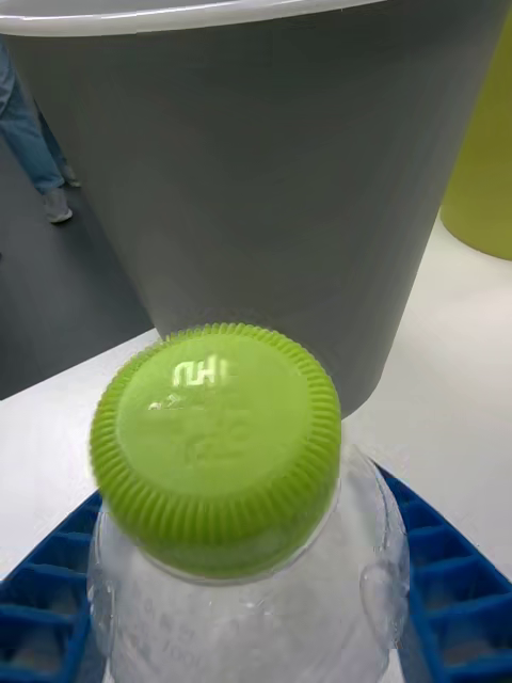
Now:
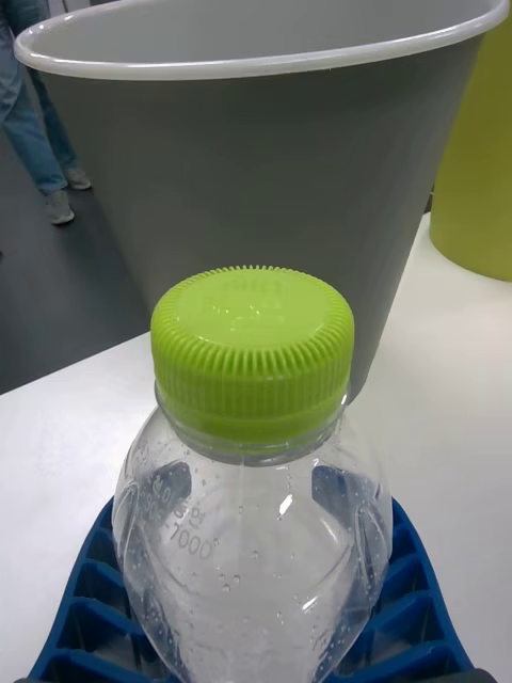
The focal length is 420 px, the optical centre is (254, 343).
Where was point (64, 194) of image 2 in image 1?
[61, 192]
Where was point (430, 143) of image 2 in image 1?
[458, 108]
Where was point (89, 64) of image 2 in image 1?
[58, 20]
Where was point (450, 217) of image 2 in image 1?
[464, 199]
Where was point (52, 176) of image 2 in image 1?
[49, 174]
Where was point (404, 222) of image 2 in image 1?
[427, 202]
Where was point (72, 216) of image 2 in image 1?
[69, 214]
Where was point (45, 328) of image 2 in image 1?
[47, 328]
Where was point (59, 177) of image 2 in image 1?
[55, 175]
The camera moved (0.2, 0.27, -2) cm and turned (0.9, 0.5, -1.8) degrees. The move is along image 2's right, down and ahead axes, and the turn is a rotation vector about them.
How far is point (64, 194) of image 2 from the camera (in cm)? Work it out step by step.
In image 1: (61, 192)
Lens distortion: small
With the camera's turn undone = (61, 192) rotated by (-0.9, -0.5, 1.8) degrees = (62, 193)
Shift in x = 62 − 64 = -2 px, too small to triangulate
Depth ≈ 198.8 cm
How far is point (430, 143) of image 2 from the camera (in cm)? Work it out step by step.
In image 1: (458, 108)
Lens distortion: small
With the camera's turn undone = (458, 108) rotated by (-0.9, -0.5, 1.8) degrees = (459, 124)
Shift in x = 459 − 430 = 29 px
Pixels from centre = 459 − 254 = 205 px
Depth = (focal length × move right − pixels from centre × move ahead) / shift = (420 × 0.2 − 205 × (-2)) / 29 = (84 − (-410)) / 29 = 494 / 29 = 17.0 cm
